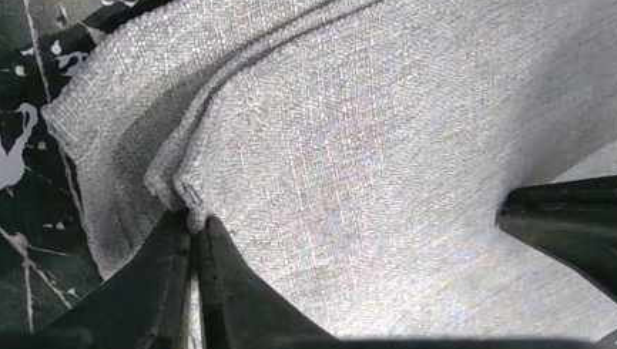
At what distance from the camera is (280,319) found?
0.276 ft

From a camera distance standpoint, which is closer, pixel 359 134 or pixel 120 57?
pixel 120 57

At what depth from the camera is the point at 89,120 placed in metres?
0.120

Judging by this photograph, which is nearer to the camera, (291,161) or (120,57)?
(120,57)

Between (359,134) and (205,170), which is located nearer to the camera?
(205,170)

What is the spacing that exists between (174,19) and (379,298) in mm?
140

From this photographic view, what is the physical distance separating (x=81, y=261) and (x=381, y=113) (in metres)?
0.088

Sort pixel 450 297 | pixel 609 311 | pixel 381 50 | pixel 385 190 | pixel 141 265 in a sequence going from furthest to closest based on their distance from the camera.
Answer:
pixel 609 311 > pixel 450 297 > pixel 385 190 > pixel 381 50 > pixel 141 265

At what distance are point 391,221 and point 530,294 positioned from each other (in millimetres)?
123

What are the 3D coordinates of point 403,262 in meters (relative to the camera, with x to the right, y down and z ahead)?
(0.032, 0.030, 0.224)

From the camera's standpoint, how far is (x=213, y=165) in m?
0.147

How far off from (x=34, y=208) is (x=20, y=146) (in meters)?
0.017

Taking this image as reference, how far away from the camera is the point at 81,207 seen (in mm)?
133

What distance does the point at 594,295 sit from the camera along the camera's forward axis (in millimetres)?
321

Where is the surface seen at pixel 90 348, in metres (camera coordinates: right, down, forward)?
(-0.013, 0.011, 0.036)

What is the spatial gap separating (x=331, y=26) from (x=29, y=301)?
9.8 centimetres

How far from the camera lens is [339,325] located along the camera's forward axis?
0.222 m

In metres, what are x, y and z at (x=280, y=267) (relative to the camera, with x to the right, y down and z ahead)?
(-0.009, 0.027, 0.184)

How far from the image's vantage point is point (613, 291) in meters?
0.235

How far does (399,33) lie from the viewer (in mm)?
162

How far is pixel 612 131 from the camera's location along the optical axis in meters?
0.259

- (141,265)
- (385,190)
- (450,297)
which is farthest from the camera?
(450,297)

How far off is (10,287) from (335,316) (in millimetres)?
114
